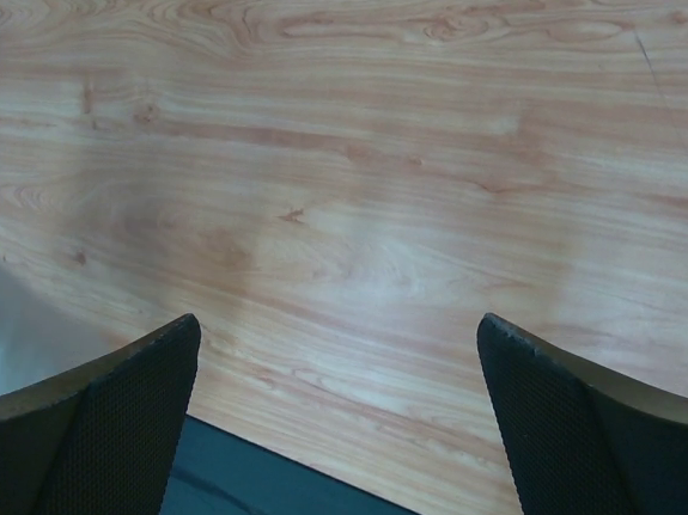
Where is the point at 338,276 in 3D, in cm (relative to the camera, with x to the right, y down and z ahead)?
(-0.5, 1.5, 37.4)

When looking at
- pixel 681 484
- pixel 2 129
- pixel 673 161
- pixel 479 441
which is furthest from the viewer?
pixel 2 129

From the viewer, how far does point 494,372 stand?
0.440ft

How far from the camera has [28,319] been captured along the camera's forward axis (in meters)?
0.53

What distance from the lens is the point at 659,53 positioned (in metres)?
0.29

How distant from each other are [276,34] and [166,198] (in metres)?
0.18

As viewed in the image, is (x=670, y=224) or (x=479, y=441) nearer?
(x=670, y=224)

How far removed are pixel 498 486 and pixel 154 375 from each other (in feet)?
0.97

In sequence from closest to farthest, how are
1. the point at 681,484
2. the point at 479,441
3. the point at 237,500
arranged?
the point at 681,484, the point at 479,441, the point at 237,500

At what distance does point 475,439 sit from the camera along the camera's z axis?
33.2cm

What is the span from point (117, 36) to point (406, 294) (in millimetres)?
396

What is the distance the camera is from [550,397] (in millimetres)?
98

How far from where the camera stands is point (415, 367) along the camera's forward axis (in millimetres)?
349

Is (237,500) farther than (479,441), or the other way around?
(237,500)

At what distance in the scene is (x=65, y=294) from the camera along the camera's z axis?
1.652 feet

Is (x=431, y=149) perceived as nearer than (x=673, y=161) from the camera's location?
No

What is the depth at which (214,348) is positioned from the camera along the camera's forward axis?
42.4cm

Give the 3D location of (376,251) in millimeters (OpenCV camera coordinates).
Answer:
(25, -5, 361)

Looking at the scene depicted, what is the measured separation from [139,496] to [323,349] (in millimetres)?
278

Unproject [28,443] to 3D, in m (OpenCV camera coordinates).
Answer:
(-0.047, 0.028, 0.067)

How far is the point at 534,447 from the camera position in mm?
107

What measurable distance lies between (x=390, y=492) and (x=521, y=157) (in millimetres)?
270

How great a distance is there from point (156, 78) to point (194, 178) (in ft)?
0.37
